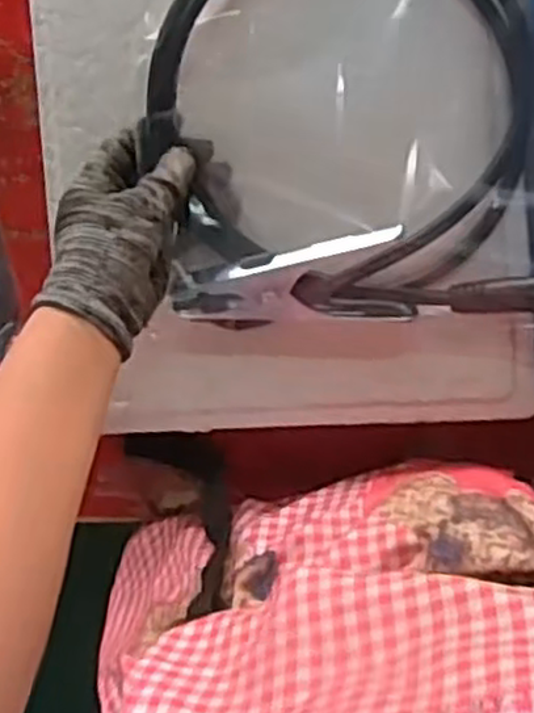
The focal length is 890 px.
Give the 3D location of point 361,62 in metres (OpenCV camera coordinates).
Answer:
(0.053, -0.163, 0.470)

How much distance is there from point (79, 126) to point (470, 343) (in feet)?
0.861

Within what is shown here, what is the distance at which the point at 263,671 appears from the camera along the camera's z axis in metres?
0.361

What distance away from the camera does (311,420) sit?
55.0cm

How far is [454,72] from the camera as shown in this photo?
0.473 m

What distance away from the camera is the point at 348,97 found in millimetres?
468

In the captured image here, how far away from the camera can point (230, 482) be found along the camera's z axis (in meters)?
0.596

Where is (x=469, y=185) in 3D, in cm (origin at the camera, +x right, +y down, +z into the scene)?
(11.0, -9.4, 47.4)

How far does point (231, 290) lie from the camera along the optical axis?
1.639 feet

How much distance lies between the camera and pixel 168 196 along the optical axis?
465mm

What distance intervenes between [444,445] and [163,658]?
24.8 centimetres

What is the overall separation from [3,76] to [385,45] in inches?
10.50

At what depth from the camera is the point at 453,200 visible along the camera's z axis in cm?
47.1

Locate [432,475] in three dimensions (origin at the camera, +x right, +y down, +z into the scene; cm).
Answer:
(8.6, 5.9, 48.2)

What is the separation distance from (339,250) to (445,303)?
71 mm

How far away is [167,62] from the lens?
474 mm

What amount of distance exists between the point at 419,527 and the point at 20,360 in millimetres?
203
